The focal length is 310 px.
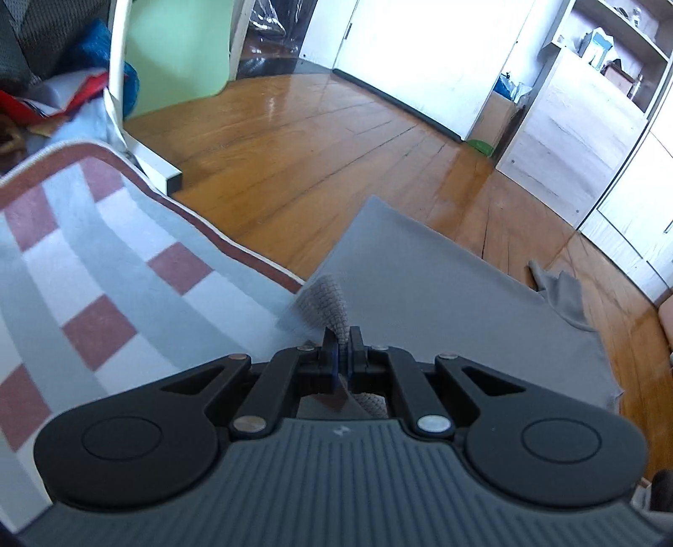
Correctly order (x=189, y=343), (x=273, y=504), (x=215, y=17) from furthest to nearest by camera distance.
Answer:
(x=215, y=17) → (x=189, y=343) → (x=273, y=504)

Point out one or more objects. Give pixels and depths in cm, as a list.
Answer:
- pale green board [181, 46]: 56.3 cm

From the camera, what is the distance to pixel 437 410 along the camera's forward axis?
0.07m

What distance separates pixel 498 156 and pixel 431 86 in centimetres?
41.8

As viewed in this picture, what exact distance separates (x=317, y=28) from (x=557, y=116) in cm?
127.8

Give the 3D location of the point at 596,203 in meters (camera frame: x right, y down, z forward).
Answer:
(1.050, -0.265, 0.939)

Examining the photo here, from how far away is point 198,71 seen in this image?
0.66 metres

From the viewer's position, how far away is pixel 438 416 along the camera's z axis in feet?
0.21

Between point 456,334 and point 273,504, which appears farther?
point 456,334

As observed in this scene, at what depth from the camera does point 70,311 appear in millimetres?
251

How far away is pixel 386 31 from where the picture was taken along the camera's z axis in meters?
1.15

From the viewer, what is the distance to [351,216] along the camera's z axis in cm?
53.2

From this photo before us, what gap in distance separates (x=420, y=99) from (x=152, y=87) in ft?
3.57

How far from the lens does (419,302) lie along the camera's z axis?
16.80 inches

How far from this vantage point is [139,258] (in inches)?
13.07

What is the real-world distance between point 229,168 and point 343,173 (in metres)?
0.24

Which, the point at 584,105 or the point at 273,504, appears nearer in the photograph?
the point at 273,504

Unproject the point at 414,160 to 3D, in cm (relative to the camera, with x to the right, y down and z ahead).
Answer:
(21.5, -30.6, 83.5)
